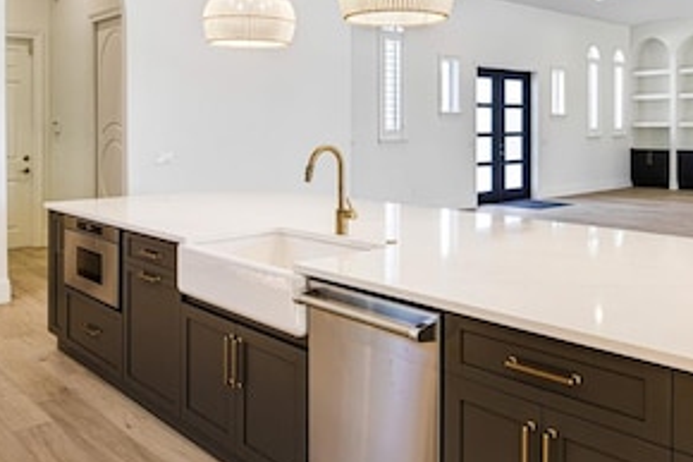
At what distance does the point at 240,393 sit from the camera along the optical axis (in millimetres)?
2606

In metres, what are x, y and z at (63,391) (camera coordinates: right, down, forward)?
(-1.37, 0.75, 3.51)

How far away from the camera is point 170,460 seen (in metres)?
2.84

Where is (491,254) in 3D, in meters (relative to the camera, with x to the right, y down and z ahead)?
(0.49, 0.07, 2.32)

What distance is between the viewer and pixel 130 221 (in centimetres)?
325

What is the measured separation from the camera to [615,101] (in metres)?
12.7

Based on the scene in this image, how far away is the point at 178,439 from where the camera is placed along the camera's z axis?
9.86 ft

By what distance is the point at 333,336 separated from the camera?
213 cm

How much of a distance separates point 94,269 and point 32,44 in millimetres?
4750

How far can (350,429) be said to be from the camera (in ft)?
7.00

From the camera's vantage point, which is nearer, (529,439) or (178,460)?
(529,439)

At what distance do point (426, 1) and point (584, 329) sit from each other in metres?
1.50

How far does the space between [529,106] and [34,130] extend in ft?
24.5

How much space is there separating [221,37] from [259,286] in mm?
1656

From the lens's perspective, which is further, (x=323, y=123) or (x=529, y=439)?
(x=323, y=123)

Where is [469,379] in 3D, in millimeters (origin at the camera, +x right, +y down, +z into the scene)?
(316, 365, 1781)

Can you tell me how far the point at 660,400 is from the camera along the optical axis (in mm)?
1405

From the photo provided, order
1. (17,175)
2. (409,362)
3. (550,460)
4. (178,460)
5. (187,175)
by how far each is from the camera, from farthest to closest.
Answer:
(17,175)
(187,175)
(178,460)
(409,362)
(550,460)

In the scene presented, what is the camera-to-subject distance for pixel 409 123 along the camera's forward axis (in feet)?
30.5

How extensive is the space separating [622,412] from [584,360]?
126mm

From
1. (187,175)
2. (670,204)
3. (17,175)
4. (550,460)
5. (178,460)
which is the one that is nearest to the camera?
(550,460)

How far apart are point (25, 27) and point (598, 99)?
380 inches

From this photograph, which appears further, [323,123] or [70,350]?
[323,123]
